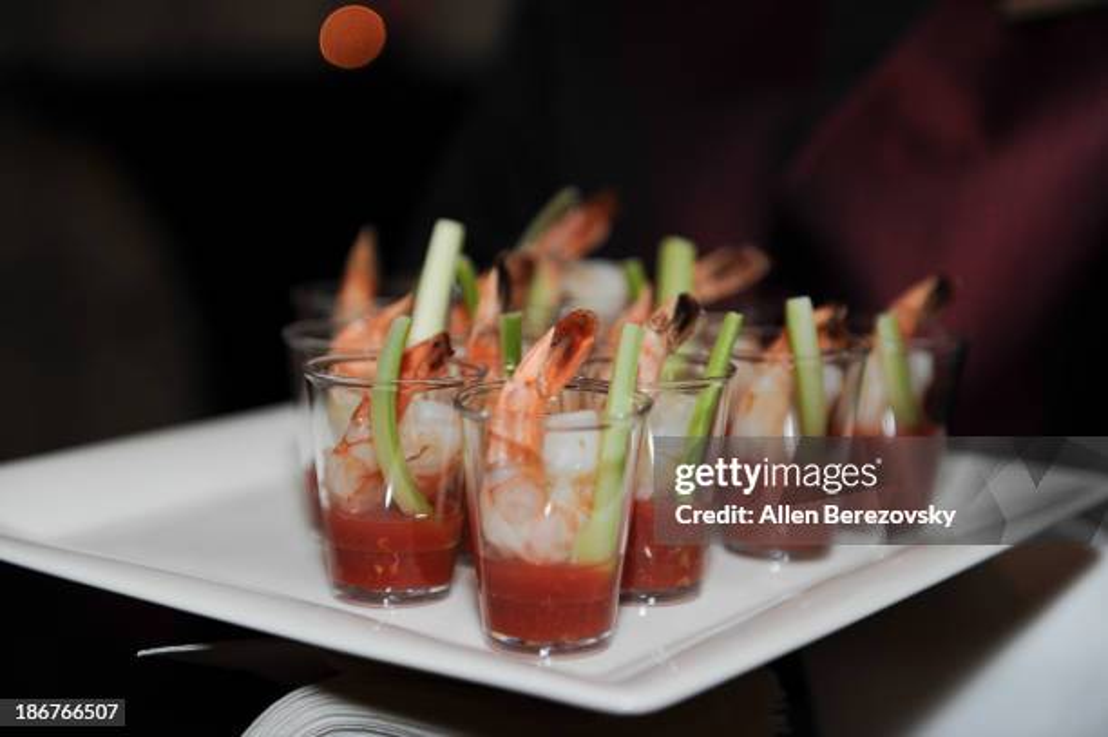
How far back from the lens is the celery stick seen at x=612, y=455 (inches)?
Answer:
20
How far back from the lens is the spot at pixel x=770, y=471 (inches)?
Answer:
24
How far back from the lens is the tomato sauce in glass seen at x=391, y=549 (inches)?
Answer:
22
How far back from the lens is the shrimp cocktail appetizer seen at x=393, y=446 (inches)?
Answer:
21
